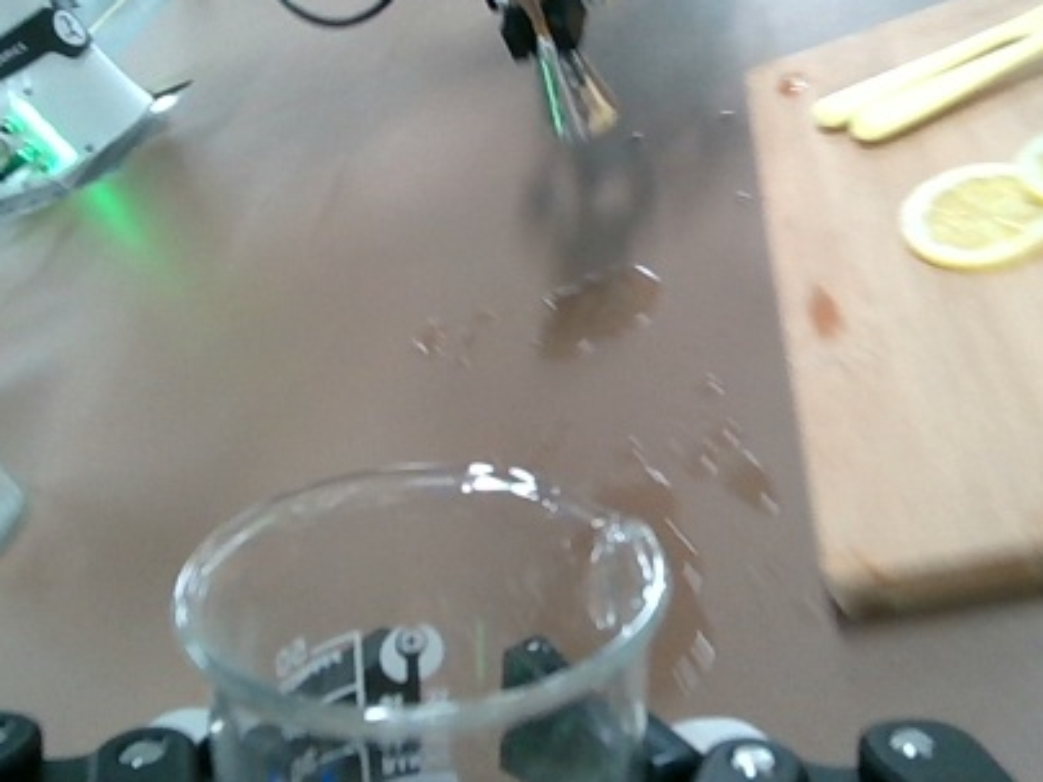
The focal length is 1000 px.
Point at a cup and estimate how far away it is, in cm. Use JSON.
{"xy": [416, 638], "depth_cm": 15.3}
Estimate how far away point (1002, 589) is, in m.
0.287
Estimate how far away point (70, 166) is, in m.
1.019
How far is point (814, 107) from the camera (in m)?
0.487
